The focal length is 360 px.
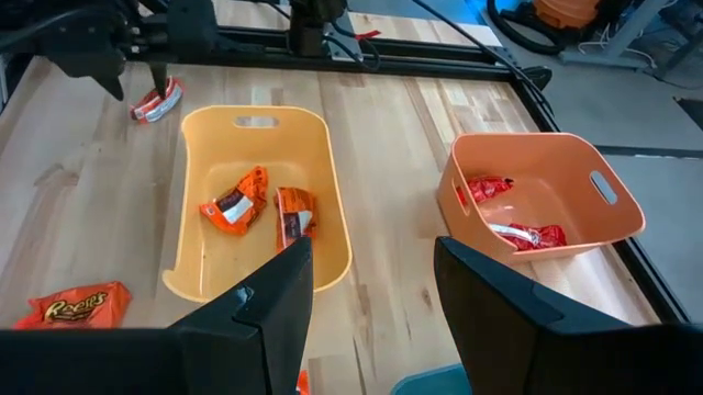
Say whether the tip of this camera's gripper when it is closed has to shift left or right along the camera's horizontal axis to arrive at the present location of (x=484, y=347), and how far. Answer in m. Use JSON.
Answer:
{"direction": "right", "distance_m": 0.019}

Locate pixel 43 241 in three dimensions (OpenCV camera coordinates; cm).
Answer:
(-28.4, 4.4, 32.7)

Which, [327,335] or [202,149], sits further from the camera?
[202,149]

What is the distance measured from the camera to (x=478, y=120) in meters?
0.55

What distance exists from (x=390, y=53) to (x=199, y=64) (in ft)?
0.99

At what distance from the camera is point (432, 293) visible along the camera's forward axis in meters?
0.37

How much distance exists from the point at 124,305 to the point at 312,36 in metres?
0.41

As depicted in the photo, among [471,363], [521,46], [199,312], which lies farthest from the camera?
[521,46]

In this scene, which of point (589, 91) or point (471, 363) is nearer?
point (471, 363)

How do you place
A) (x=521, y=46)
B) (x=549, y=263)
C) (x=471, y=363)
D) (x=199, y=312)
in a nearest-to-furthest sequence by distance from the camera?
(x=199, y=312), (x=471, y=363), (x=549, y=263), (x=521, y=46)

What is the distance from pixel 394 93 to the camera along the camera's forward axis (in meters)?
0.55

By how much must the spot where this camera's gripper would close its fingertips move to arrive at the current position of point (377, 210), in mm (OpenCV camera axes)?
(21, -1, 310)

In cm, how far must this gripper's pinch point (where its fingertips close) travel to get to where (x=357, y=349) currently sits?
24.8

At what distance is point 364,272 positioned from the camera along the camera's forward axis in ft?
1.21

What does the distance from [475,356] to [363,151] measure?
1.307ft

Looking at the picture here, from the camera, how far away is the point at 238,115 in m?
0.37

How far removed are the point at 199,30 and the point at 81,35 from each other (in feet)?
0.31

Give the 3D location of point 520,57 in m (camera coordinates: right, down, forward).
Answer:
(1.116, -0.900, 2.322)

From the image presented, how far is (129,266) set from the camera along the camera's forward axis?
0.33 m

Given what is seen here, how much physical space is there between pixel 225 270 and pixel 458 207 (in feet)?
0.81

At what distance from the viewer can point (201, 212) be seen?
36.4cm

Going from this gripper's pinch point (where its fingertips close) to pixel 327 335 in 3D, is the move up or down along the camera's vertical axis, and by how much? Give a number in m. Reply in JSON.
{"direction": "down", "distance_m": 0.111}

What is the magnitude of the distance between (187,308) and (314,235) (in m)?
0.13

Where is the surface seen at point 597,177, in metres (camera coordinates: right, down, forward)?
(0.301, -0.021, 0.431)

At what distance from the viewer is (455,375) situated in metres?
0.26

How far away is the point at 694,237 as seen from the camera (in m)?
1.66

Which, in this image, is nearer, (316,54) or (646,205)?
(316,54)
